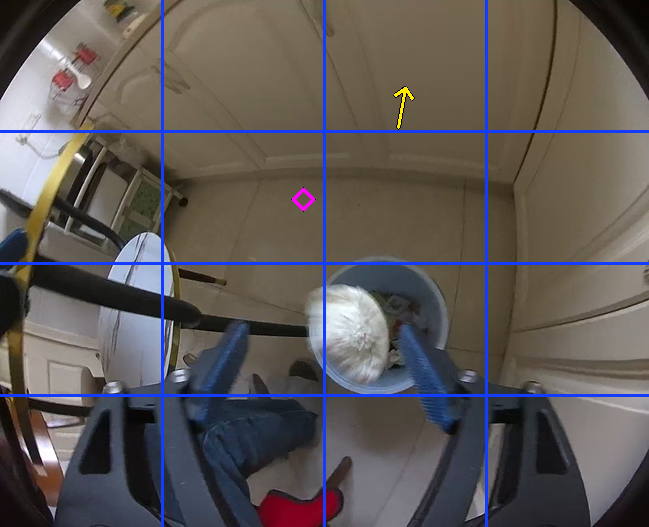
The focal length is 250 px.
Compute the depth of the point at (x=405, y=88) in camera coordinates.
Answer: About 39.2 centimetres
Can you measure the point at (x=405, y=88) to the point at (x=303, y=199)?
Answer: About 53.7 centimetres
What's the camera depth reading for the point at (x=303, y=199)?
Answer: About 86.0 centimetres
